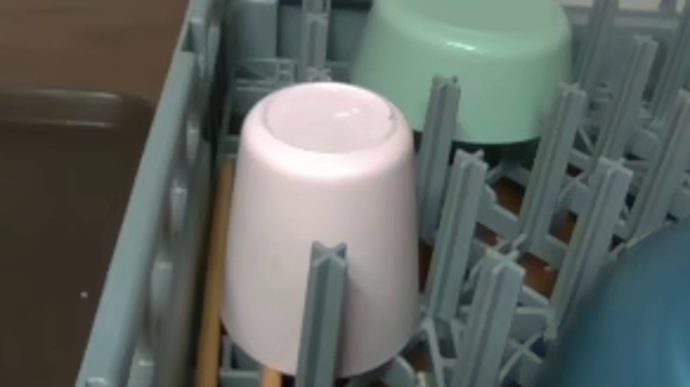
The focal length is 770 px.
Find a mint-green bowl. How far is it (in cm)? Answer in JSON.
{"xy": [464, 24], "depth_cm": 36.1}
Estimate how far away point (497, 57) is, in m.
0.348
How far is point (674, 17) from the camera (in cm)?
46.9
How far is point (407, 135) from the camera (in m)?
0.257
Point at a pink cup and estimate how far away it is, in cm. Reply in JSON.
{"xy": [322, 194], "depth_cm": 23.9}
